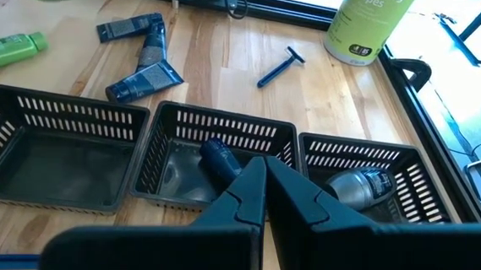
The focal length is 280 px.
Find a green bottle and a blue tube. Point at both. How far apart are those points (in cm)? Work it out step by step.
Green bottle: at (2, 51), depth ≈ 33.9 cm
Blue tube: at (156, 77), depth ≈ 37.2 cm
Gap in the image plane ≈ 18.5 cm
Depth gap = 37.2 − 33.9 = 3.3 cm
Straight-line distance = √(gap in the image plane² + depth gap²) = √(18.5² + 3.3²) = 18.8 cm
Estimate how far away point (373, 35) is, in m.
0.462
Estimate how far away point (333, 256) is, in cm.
4.7
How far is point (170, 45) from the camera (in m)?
0.445
